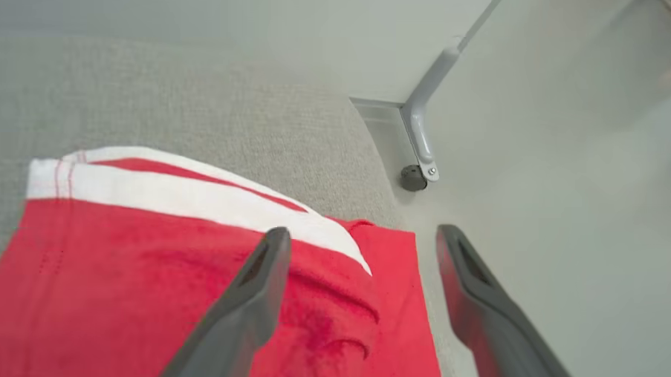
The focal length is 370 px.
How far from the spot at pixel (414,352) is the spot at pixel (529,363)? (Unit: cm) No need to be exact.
About 19 cm.

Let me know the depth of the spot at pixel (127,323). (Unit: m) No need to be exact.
Looks like 0.18 m.

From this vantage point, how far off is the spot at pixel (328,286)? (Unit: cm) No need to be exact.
Looks like 22 cm.

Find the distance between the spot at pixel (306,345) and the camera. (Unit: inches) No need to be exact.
I'd say 8 in.

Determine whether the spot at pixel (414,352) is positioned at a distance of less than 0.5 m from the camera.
Yes

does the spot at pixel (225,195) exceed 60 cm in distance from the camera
No

